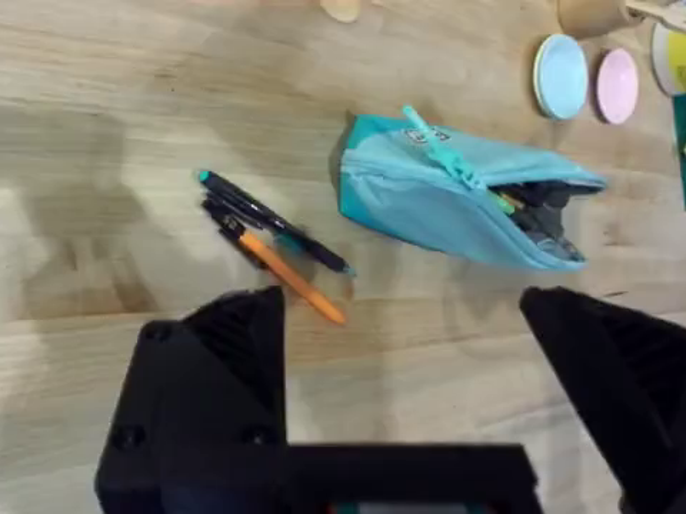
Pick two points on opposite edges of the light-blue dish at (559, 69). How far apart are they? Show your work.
Real size ≈ 7.9 cm
Edges: (560, 34), (560, 119)
Apparent size = 119 − 34 = 85 px
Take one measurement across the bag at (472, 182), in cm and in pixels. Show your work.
Real size ≈ 8.9 cm
Edges: (450, 252), (486, 139)
Apparent size = √((486 − 450)² + (252 − 139)²) = 119 px
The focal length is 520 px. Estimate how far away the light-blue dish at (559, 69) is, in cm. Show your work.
Distance = focal length × real size ÷ apparent size = 520 × 7.9 ÷ 85 = 48.3 cm
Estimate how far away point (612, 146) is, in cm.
59.1
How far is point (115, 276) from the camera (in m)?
0.314
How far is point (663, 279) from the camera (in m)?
0.689
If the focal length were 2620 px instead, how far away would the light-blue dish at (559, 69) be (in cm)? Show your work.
Distance = focal length × real size ÷ apparent size = 2620 × 7.9 ÷ 85 = 243.5 cm
